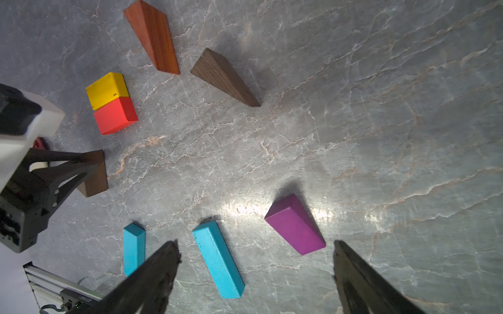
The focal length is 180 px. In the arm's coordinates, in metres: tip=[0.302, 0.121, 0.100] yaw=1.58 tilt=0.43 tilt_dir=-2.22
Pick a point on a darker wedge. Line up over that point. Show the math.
Darker wedge: pixel (225, 79)
Going straight down, the gripper lands at: (284, 188)
Error right in the image ≈ -0.048 m
Error up in the image ≈ 0.096 m
Image right, in the arm's axes = (cos(yaw), sin(yaw)) = (cos(1.58), sin(1.58)) = (-0.009, 1.000)
Image up, in the arm's axes = (-sin(yaw), cos(yaw)) = (-1.000, -0.009)
Move = error right · image right + error up · image up = -0.048 · (-0.009, 1.000) + 0.096 · (-1.000, -0.009) = (-0.096, -0.049) m
Target = tip + move = (0.302, 0.121) + (-0.096, -0.049) = (0.206, 0.072) m
Distance to move = √((-0.096)² + (-0.049)²) = 0.108 m
Lined up before moving (within 0.02 m)? 0.108 ≥ 0.02, so no
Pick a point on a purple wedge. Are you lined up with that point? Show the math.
Purple wedge: pixel (295, 225)
Going straight down, the gripper lands at: (284, 188)
Error right in the image ≈ 0.015 m
Error up in the image ≈ -0.024 m
Image right, in the arm's axes = (cos(yaw), sin(yaw)) = (cos(1.58), sin(1.58)) = (-0.009, 1.000)
Image up, in the arm's axes = (-sin(yaw), cos(yaw)) = (-1.000, -0.009)
Move = error right · image right + error up · image up = 0.015 · (-0.009, 1.000) + (-0.024) · (-1.000, -0.009) = (0.024, 0.015) m
Target = tip + move = (0.302, 0.121) + (0.024, 0.015) = (0.326, 0.136) m
Distance to move = √(0.024² + 0.015²) = 0.028 m
Lined up (within 0.02 m)? 0.028 ≥ 0.02, so no
